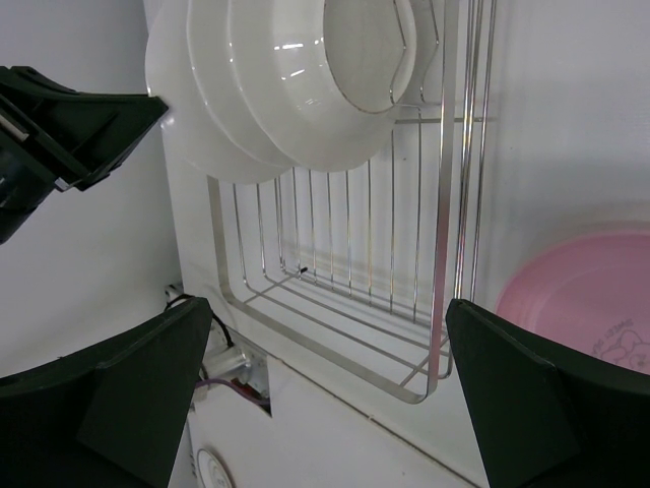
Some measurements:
- Looking at this photo, what's the depth of the spot at column 143, row 313, in metres? Tell me briefly.
- About 0.974 metres.
- which is nearer, the spot at column 166, row 93 or the spot at column 95, row 435
Use a full sentence.
- It looks like the spot at column 95, row 435 is nearer.
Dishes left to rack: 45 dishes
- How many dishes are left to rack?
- There are 45 dishes left to rack.
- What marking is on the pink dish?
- A line drawing with lettering
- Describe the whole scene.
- White dishes stand on edge in a metal wire rack on a white surface, with a pink dish off to the right. Black gripper parts show at the left and along the bottom. Some cables and metal hardware are visible at the lower left.
- Depth to the standing plates at column 305, row 81, please. In metres, please. Tell me briefly.
- Close to 0.257 metres.
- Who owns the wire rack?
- The photo doesn't show who owns the rack, so I can't tell.
